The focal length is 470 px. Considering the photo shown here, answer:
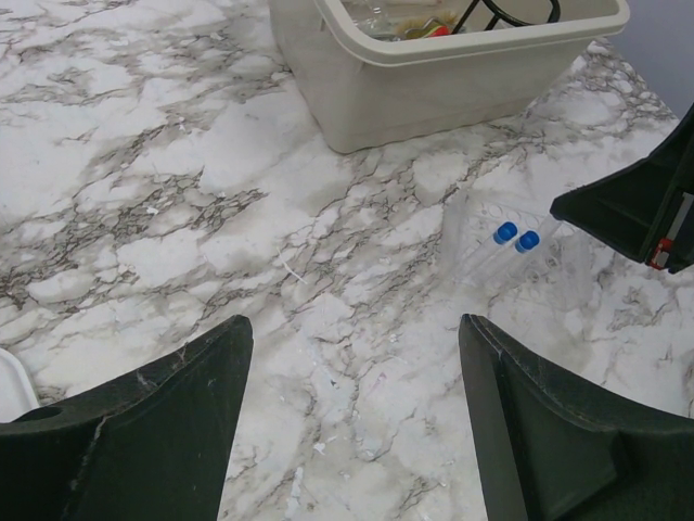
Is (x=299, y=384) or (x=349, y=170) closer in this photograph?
(x=299, y=384)

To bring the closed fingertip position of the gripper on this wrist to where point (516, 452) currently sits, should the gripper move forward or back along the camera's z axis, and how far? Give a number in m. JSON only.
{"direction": "back", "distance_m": 0.059}

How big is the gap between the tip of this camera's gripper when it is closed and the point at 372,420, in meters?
0.22

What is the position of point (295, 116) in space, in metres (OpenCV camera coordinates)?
(-0.048, -0.137, 0.453)

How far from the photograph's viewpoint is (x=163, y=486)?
8.7 cm

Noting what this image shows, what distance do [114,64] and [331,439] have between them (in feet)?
1.22

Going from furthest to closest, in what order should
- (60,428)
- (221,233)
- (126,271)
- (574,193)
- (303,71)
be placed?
1. (303,71)
2. (221,233)
3. (126,271)
4. (574,193)
5. (60,428)

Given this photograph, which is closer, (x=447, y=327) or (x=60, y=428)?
(x=60, y=428)

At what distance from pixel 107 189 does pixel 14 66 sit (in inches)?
5.55

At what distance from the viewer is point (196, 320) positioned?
0.35 meters

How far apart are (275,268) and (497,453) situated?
0.971 feet

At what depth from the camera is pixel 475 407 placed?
0.409 ft

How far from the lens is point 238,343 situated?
13.3cm

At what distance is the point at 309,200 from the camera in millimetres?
417

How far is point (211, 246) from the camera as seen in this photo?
379mm

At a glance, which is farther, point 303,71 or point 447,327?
point 303,71

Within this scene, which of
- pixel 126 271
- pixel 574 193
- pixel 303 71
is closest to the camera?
pixel 574 193

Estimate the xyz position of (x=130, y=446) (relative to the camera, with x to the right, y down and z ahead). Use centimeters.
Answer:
(-3.4, 2.9, 7.5)

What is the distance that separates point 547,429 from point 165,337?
31.5 centimetres

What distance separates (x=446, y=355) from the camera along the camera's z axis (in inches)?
15.07

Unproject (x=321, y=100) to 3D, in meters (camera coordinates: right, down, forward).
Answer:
(-0.022, -0.140, 0.414)

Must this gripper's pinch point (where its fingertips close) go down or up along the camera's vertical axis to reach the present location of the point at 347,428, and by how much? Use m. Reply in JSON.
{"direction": "down", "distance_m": 0.102}

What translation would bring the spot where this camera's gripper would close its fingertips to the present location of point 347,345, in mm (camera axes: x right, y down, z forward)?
(-3, 46, 220)

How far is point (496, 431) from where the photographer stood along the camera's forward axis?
10.3cm

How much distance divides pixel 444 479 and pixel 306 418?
0.368 feet

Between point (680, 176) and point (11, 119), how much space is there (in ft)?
1.57

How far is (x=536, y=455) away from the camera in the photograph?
79 millimetres
